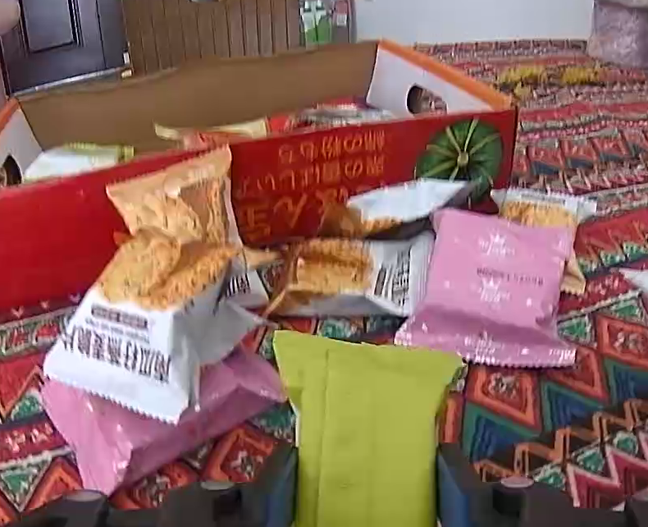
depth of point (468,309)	0.252 meters.
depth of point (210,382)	0.219 meters.
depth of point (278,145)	0.310 meters.
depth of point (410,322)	0.262 meters.
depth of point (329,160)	0.323 meters.
